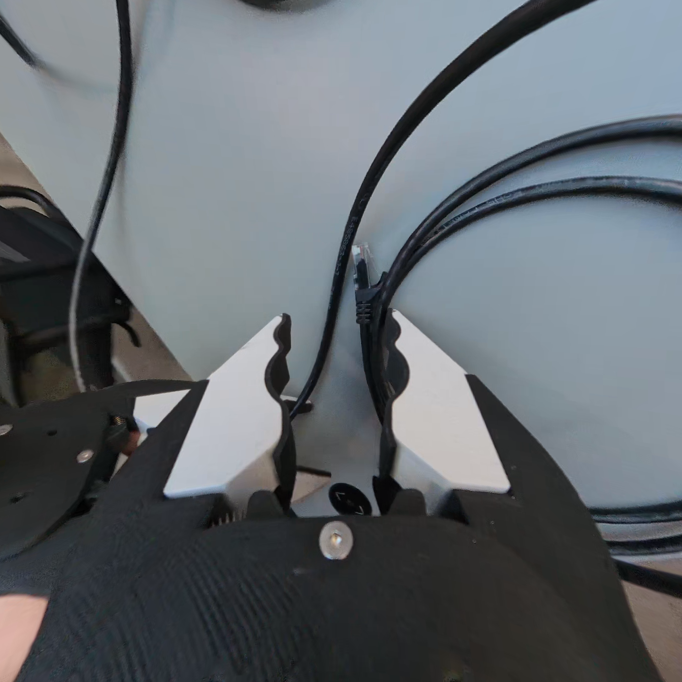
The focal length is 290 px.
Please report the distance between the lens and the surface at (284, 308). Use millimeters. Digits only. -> 184
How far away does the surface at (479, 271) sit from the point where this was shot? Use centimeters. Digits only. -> 13.0
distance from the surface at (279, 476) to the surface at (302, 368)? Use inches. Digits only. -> 4.8
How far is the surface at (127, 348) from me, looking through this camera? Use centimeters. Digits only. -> 172.6
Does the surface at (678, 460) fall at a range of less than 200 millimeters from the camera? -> yes
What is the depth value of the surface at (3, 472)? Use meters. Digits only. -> 0.121
